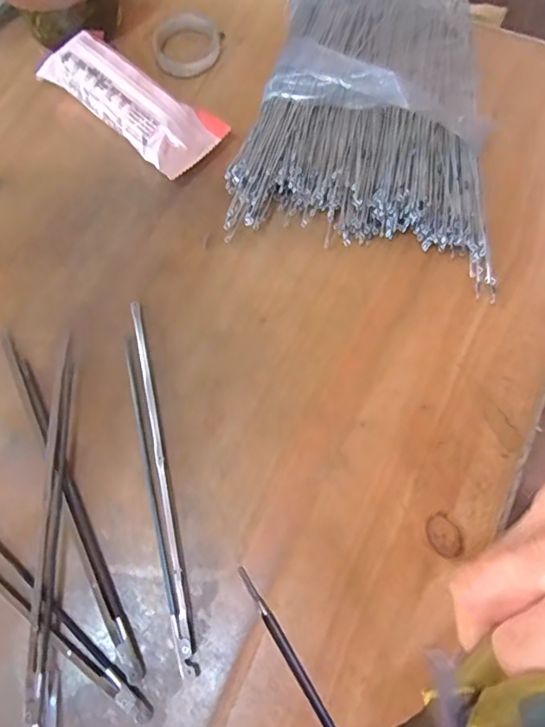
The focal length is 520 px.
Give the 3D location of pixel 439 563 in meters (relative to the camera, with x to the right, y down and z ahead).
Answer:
(0.079, 0.095, 0.247)

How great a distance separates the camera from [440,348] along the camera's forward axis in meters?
0.284

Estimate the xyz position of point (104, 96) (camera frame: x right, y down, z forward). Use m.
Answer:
(-0.105, -0.167, 0.324)

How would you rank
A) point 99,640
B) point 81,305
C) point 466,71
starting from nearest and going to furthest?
point 99,640 < point 81,305 < point 466,71

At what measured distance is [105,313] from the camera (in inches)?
11.62

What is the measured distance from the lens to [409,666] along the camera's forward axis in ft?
0.767

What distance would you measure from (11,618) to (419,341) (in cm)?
24.4

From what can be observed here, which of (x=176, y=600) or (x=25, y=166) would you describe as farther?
(x=25, y=166)

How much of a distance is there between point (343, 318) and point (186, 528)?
13.9cm

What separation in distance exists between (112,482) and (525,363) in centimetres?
22.7

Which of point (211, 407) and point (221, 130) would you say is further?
point (221, 130)

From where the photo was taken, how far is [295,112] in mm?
311

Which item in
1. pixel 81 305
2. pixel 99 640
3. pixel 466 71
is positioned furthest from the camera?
pixel 466 71

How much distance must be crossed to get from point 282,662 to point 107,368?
0.561 feet

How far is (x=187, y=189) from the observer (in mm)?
329

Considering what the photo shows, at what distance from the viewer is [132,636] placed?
0.780ft

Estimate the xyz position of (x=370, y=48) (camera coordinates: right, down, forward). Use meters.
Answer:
(0.063, -0.203, 0.333)

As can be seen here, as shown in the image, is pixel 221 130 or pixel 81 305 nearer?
pixel 81 305

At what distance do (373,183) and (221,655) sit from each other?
26.3cm

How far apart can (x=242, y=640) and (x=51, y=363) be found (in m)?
0.174

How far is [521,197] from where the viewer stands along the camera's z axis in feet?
1.025

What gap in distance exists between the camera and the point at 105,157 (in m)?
0.333

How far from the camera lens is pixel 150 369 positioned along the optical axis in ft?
0.935
